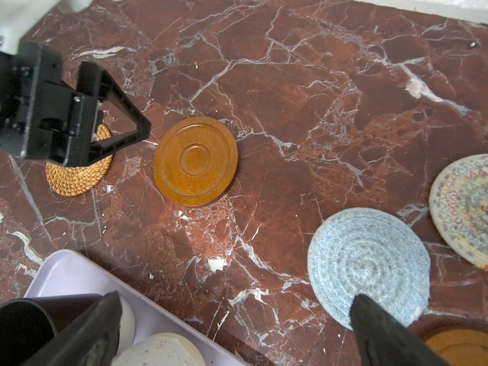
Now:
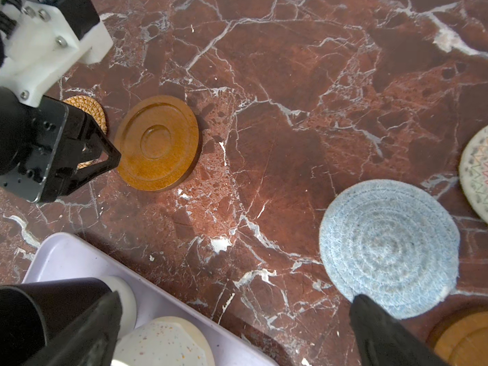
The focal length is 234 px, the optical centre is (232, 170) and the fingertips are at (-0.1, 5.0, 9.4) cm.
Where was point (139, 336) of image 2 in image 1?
[141, 349]
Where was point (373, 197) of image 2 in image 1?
[355, 224]
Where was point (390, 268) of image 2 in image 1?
[371, 289]
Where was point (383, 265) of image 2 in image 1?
[364, 286]
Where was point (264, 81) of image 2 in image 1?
[259, 115]
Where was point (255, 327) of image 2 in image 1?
[247, 344]
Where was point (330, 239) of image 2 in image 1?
[317, 261]
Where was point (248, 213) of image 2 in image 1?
[244, 235]
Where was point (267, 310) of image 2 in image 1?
[259, 327]
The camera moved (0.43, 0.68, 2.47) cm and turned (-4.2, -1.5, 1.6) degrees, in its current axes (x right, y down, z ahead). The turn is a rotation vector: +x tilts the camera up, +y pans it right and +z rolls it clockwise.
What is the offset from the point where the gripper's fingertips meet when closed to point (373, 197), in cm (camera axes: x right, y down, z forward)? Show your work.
Same point in image 1: (355, 224)
Lens distortion: small
Corrected for the turn = (355, 224) rotated by (4.2, 1.5, -1.6) degrees = (362, 203)
Parallax in x = 362 - 373 = -11 px
Pixels from centre = 362 - 232 = 130 px
Depth = (focal length * move right - pixels from centre * move ahead) / parallax = (234 * 0.43 - 130 * 2.47) / (-11) = (100.62 - 321.1) / (-11) = -220.48 / (-11) = 20.0 cm
Right of the camera: about 12.2 cm
Down from the camera: about 2.2 cm
From the fingertips = (right, down, depth) - fingertips = (12.2, 2.2, 20.0) - (-0.1, 5.0, 9.4) = (12.3, -2.8, 10.6) cm
Is that point where the fingertips would close? no
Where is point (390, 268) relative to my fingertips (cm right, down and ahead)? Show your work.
Same point in image 1: (371, 289)
Lens distortion: small, but non-square pixels can throw off triangulation
Depth: about 19.4 cm
Right of the camera: about 13.3 cm
Down from the camera: about 7.6 cm
From the fingertips = (right, down, depth) - fingertips = (13.3, 7.6, 19.4) - (-0.1, 5.0, 9.4) = (13.4, 2.6, 10.0) cm
Is that point where the fingertips would close? no
